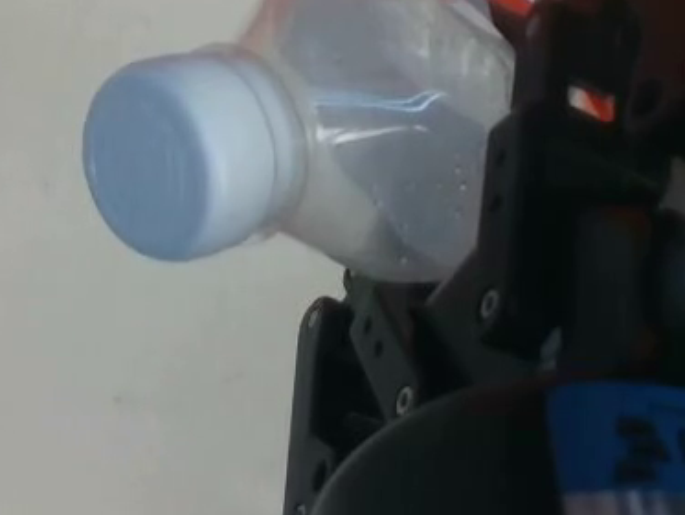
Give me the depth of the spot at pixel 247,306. 64.5 cm
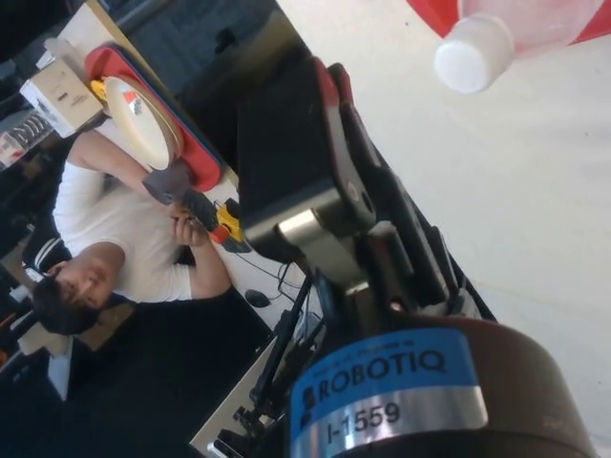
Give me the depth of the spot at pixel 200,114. 166.5 cm
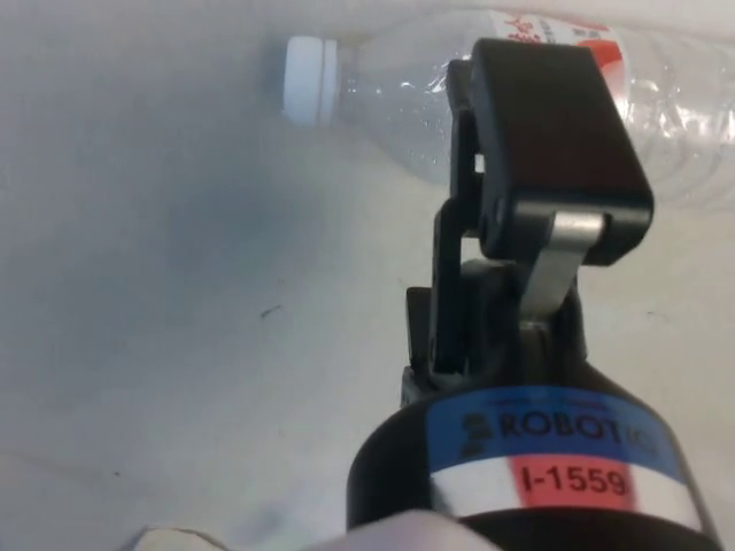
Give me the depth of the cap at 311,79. 25.4 cm
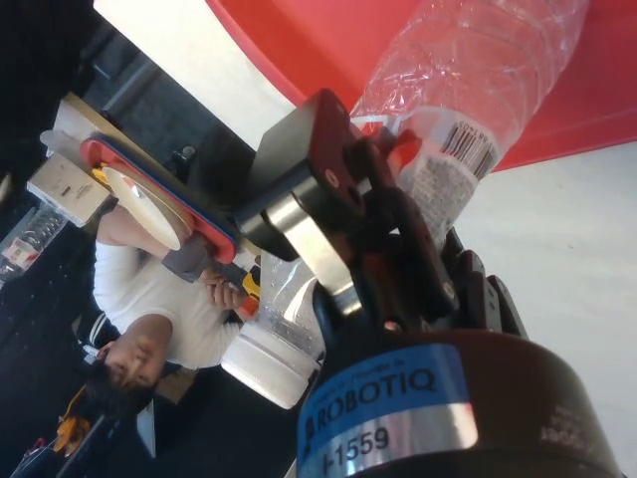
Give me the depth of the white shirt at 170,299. 185.9 cm
